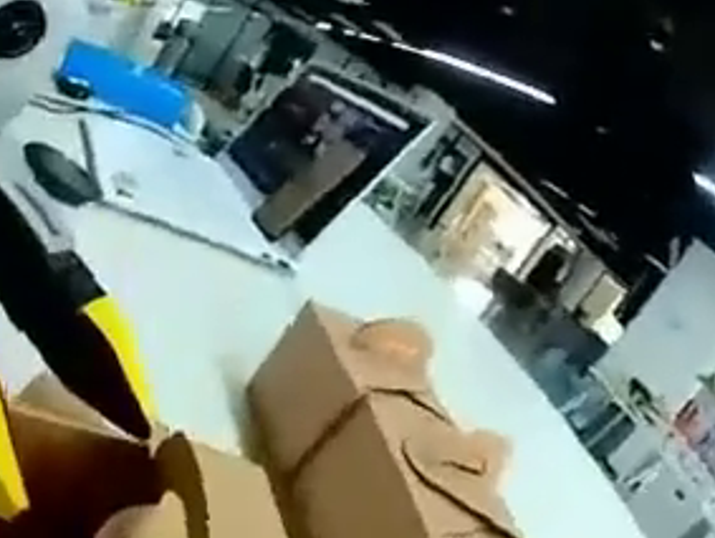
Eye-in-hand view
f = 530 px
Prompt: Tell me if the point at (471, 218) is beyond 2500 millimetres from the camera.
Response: Yes.

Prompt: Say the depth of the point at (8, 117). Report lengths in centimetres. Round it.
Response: 16 centimetres.

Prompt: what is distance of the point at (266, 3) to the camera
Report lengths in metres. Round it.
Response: 5.12 metres.

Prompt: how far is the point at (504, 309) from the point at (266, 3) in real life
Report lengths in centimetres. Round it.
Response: 392 centimetres.

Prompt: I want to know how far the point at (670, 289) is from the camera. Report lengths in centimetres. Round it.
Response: 483 centimetres.

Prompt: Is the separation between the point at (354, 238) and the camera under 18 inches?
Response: No.

